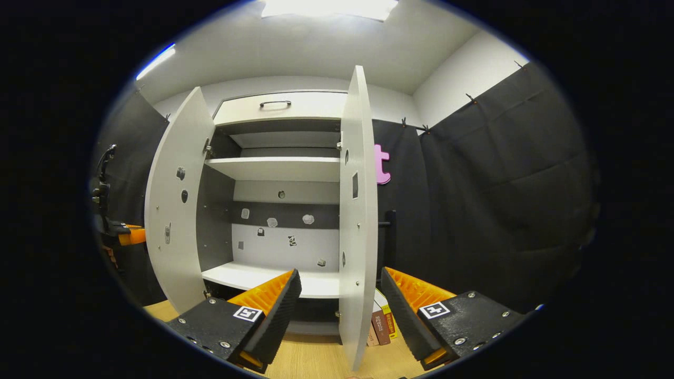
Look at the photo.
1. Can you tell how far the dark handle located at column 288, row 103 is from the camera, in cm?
50.9
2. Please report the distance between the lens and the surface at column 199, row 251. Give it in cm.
39.8
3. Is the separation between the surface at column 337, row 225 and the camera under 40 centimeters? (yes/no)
no
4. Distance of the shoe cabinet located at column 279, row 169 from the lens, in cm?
57.7
